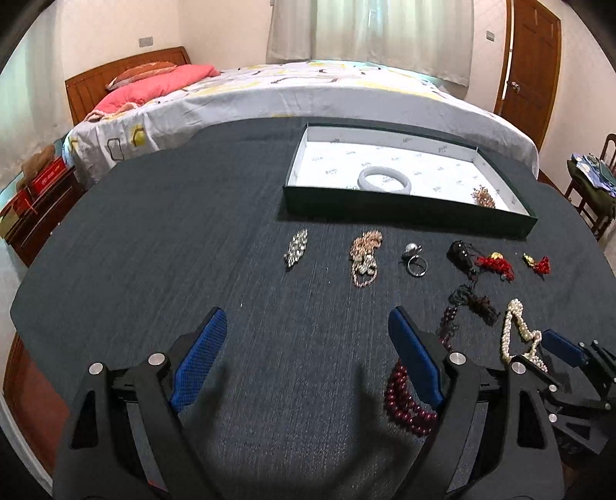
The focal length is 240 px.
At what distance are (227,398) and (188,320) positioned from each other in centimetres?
6.9

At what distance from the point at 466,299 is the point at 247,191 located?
0.263m

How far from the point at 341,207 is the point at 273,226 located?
0.229 ft

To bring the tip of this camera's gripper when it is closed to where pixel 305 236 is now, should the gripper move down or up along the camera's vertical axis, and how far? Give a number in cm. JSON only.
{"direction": "up", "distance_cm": 4.5}

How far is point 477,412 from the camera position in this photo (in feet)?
0.342

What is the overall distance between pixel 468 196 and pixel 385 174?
0.128 meters

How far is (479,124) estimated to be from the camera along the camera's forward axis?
470mm

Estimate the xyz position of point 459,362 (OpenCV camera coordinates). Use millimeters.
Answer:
(54, 41, 65)

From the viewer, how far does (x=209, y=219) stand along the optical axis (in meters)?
0.245

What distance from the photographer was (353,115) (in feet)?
1.763

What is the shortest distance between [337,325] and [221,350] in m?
0.085

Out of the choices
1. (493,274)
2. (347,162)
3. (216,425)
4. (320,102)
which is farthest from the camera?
(320,102)

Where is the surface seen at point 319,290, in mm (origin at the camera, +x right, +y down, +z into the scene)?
(9, 33, 183)

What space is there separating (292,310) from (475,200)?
0.949 feet

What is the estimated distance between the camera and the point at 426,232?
0.227 meters

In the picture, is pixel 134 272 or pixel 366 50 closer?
pixel 134 272

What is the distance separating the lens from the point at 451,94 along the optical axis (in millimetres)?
1433

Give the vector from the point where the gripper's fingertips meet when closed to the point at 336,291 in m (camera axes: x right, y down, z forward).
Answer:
(0.022, -0.001, 0.052)

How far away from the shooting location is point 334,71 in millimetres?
931

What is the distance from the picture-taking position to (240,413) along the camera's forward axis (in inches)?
4.66

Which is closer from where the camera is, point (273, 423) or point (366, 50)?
point (273, 423)

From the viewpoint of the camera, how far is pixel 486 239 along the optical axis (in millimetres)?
221

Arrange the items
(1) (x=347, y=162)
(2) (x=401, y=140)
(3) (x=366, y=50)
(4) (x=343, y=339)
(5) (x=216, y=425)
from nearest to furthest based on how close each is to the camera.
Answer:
1. (5) (x=216, y=425)
2. (4) (x=343, y=339)
3. (1) (x=347, y=162)
4. (2) (x=401, y=140)
5. (3) (x=366, y=50)

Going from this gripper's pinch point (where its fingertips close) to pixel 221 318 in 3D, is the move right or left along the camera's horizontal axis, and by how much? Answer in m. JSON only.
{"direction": "left", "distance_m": 0.043}

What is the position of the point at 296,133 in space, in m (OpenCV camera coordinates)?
(-0.024, -0.235, 0.444)

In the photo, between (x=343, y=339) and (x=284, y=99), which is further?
(x=284, y=99)

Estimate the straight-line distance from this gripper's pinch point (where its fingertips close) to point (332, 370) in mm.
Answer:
49
